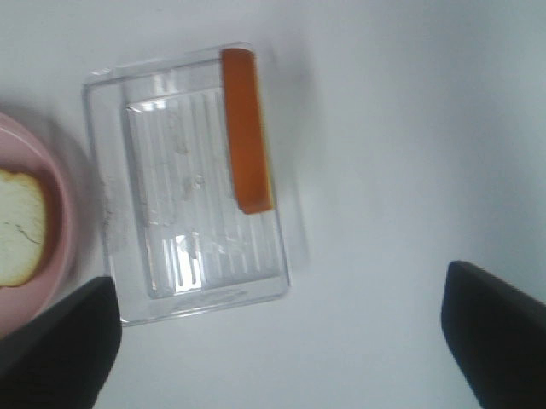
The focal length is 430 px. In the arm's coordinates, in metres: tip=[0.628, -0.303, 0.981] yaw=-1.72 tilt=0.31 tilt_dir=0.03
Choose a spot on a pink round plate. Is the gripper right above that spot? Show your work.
Pink round plate: pixel (23, 153)
Going straight down, the gripper lands at: (281, 208)
Error right in the image: about -0.219 m
Error up in the image: about 0.043 m
Image right, in the arm's axes = (cos(yaw), sin(yaw)) = (cos(-1.72), sin(-1.72)) = (-0.149, -0.989)
Image up, in the arm's axes = (-sin(yaw), cos(yaw)) = (0.989, -0.149)
Move = error right * image right + error up * image up = -0.219 * (-0.149, -0.989) + 0.043 * (0.989, -0.149) = (0.075, 0.210) m
New position = tip + move = (0.628, -0.303) + (0.075, 0.210) = (0.703, -0.093) m
Length of the move = sqrt(0.075^2 + 0.210^2) = 0.223 m
Lined up (within 0.02 m)? 0.223 >= 0.02, so no
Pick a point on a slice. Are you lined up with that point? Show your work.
Slice: pixel (23, 213)
Going straight down, the gripper lands at: (281, 208)
Error right in the image: about -0.208 m
Error up in the image: about -0.005 m
Image right, in the arm's axes = (cos(yaw), sin(yaw)) = (cos(-1.72), sin(-1.72)) = (-0.149, -0.989)
Image up, in the arm's axes = (-sin(yaw), cos(yaw)) = (0.989, -0.149)
Move = error right * image right + error up * image up = -0.208 * (-0.149, -0.989) + (-0.005) * (0.989, -0.149) = (0.026, 0.206) m
New position = tip + move = (0.628, -0.303) + (0.026, 0.206) = (0.654, -0.097) m
Length of the move = sqrt(0.026^2 + 0.206^2) = 0.208 m
Lined up (within 0.02 m)? 0.208 >= 0.02, so no
